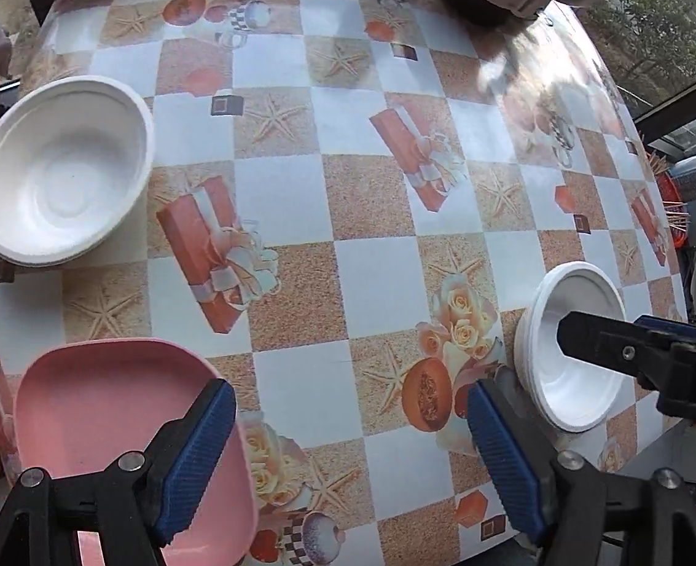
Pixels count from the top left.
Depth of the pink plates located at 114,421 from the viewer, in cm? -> 17.4 centimeters
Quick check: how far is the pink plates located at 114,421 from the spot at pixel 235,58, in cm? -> 26.5 centimeters
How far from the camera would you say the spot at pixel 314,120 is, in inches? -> 9.9 inches
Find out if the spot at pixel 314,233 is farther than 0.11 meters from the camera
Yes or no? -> Yes
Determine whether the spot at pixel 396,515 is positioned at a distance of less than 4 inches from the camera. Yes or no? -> No
